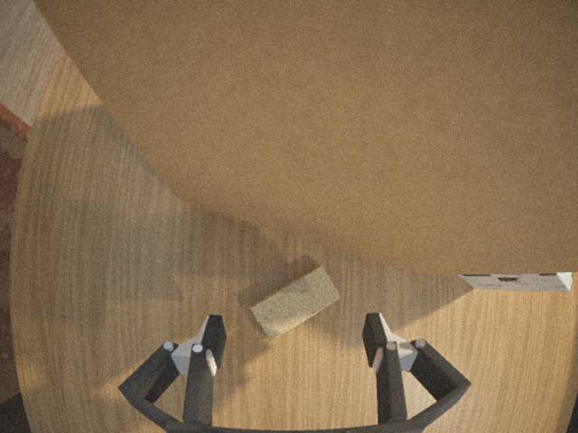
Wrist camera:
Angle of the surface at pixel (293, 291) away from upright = 90 degrees
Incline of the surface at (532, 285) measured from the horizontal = 90 degrees
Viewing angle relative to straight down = 14 degrees
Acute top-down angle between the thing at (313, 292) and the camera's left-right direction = 30 degrees
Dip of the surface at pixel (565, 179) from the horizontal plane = 90 degrees
